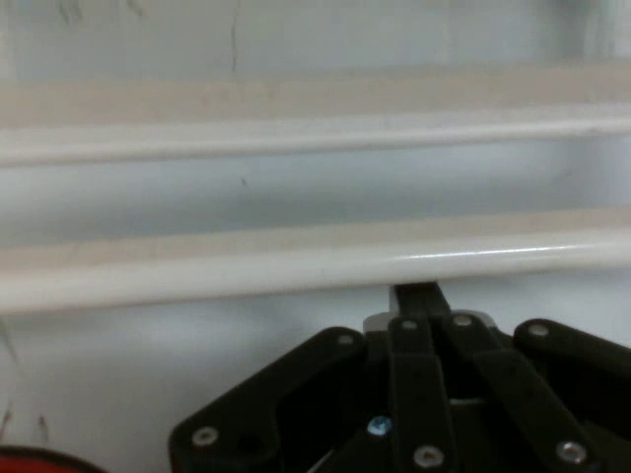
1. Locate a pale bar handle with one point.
[296, 261]
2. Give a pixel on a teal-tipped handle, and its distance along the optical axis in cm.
No teal-tipped handle in this image
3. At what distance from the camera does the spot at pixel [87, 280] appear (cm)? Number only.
15.5
